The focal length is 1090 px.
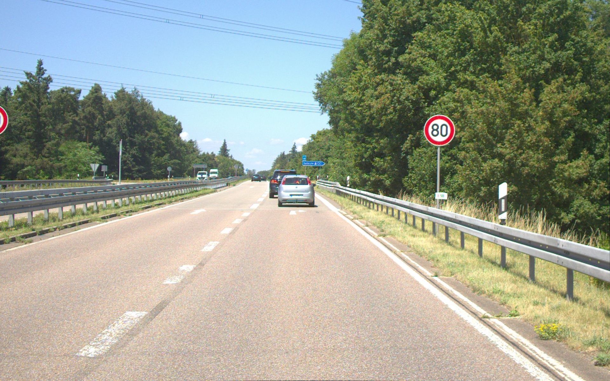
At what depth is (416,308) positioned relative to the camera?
41.0 feet

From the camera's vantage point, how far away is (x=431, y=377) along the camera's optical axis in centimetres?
826

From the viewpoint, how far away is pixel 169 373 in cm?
842

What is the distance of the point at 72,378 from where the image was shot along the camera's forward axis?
26.5 ft

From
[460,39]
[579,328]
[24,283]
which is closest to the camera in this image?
[579,328]

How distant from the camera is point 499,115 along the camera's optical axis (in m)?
36.1

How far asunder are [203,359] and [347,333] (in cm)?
195

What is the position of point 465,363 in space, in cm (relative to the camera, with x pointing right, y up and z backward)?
(132, -142, -882)

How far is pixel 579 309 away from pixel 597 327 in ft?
3.08

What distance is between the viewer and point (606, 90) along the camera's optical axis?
143 ft

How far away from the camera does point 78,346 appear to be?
9626mm

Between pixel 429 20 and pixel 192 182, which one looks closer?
pixel 429 20

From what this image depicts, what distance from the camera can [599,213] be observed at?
40511 millimetres

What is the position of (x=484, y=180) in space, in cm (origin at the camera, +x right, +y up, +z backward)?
(608, 21, -3633)

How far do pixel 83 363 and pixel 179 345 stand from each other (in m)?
1.18

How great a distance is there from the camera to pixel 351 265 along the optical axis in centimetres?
1815

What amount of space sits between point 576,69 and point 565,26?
2.05 metres

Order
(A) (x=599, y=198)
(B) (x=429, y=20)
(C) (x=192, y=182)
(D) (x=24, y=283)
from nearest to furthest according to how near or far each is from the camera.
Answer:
(D) (x=24, y=283)
(A) (x=599, y=198)
(B) (x=429, y=20)
(C) (x=192, y=182)

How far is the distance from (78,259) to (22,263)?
3.47ft

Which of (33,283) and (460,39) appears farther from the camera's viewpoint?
(460,39)

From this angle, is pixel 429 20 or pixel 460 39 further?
pixel 429 20

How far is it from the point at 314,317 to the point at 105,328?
224 centimetres

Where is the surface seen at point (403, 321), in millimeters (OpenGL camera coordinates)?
(1043, -1400, -11346)
